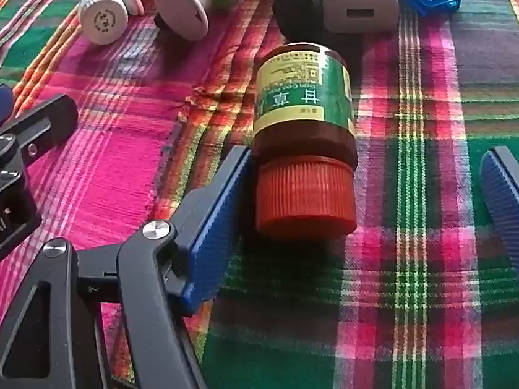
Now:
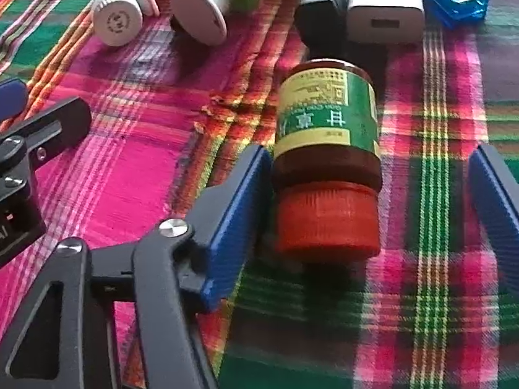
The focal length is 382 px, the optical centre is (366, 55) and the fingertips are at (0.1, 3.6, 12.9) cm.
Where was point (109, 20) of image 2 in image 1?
[95, 19]
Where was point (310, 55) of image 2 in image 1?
[287, 42]
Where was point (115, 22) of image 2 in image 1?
[101, 21]
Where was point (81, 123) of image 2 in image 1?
[69, 120]
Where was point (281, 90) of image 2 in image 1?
[259, 75]
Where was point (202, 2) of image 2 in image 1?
out of view
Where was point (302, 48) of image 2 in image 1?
[281, 40]
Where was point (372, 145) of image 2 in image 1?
[346, 122]
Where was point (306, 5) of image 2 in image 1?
out of view
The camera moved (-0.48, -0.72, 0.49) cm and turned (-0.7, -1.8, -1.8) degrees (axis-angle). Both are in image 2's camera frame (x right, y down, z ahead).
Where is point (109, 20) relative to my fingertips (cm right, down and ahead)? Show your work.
In image 1: (95, 19)
Lens distortion: too large to triangulate
Estimated depth ~ 15.7 cm
Right of the camera ~ -12.8 cm
Down from the camera ~ -1.7 cm
From the fingertips = (right, down, depth) - fingertips = (-12.8, -1.7, 15.7) - (0.1, 3.6, 12.9) = (-12.9, -5.3, 2.8) cm
Between the fingers? no
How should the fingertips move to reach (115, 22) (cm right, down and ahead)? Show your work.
In image 1: (101, 21)
Lens distortion: too large to triangulate
Estimated depth ~ 15.9 cm
Right of the camera ~ -12.5 cm
Down from the camera ~ -1.6 cm
From the fingertips = (right, down, depth) - fingertips = (-12.5, -1.6, 15.9) - (0.1, 3.6, 12.9) = (-12.6, -5.2, 3.0) cm
Between the fingers? no
